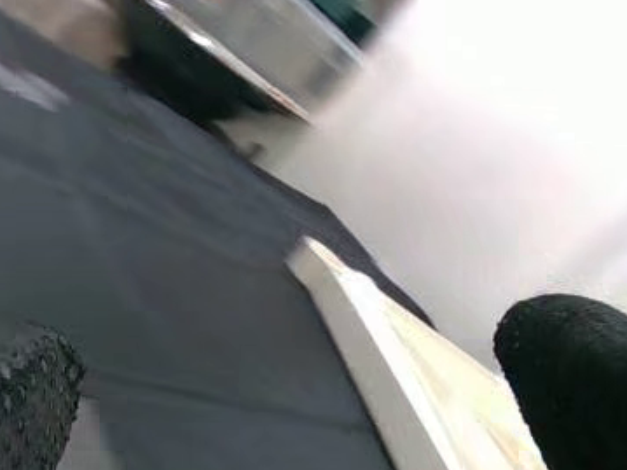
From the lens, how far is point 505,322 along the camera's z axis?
10.4cm

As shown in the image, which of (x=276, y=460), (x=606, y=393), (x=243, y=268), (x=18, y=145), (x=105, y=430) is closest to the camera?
(x=606, y=393)

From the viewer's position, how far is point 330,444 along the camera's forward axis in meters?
0.473

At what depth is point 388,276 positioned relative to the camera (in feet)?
3.867

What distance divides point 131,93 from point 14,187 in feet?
1.463

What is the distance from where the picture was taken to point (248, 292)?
0.593 meters

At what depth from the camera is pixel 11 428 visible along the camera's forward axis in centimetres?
7.2

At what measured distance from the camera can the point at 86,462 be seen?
27.9cm

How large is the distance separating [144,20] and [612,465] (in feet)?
3.688

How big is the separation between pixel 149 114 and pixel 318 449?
1.652ft

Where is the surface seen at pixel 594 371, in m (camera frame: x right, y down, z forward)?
(0.032, 0.016, 0.084)

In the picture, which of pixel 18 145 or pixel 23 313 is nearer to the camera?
pixel 23 313

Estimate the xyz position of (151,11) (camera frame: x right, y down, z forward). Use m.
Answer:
(-0.252, -0.343, 1.086)

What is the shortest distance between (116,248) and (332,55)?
88.4 cm

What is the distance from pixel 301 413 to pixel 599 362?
40.8 cm

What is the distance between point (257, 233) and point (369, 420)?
27.1 centimetres

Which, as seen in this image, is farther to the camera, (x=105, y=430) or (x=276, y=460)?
(x=276, y=460)

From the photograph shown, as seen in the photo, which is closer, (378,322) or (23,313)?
(23,313)

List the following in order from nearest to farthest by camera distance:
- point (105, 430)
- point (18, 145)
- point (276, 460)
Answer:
point (105, 430) < point (276, 460) < point (18, 145)

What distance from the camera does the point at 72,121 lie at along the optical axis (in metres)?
0.608

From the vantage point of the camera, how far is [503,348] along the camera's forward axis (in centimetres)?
10.3

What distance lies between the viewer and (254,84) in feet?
3.840

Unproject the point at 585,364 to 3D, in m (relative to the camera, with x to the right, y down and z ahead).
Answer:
(0.032, 0.015, 0.086)
